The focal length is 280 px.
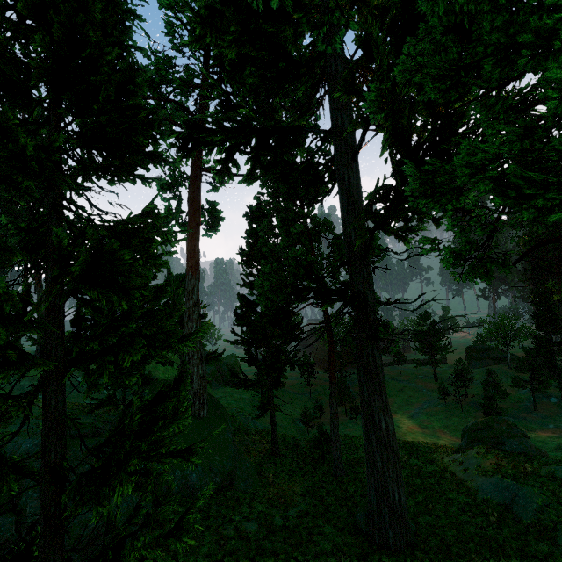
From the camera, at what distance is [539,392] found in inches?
1537

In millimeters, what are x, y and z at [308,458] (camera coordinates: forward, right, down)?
(26828, 2641, 16977)

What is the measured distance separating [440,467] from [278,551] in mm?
17761

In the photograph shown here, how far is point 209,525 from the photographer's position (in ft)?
43.2

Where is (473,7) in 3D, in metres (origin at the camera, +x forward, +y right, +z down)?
(5.42, 3.72, -5.28)

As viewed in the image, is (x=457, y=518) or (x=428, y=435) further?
(x=428, y=435)

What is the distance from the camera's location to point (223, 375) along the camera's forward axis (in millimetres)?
56031

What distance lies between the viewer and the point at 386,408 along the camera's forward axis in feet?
48.4

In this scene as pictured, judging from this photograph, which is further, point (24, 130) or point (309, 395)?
point (309, 395)

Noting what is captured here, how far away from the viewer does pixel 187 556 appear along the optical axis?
36.6 ft

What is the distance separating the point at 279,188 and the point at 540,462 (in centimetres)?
2830

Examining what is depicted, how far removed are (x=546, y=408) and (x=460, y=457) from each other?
88.0ft

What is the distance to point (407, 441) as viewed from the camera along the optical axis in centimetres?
3191

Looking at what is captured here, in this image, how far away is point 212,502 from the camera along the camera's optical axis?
16.9 m

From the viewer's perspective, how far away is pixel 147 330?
180 inches

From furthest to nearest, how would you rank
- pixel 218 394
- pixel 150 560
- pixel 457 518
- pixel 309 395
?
1. pixel 309 395
2. pixel 218 394
3. pixel 457 518
4. pixel 150 560

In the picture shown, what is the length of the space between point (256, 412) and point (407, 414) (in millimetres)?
24069

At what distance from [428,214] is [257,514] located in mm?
19196

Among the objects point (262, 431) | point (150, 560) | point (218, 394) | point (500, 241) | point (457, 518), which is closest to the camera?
point (150, 560)

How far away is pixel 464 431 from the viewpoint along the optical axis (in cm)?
2669

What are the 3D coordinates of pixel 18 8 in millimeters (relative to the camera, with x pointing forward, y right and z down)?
(4613, -4318, -4476)

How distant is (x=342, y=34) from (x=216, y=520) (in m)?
20.0

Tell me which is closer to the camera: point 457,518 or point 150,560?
point 150,560
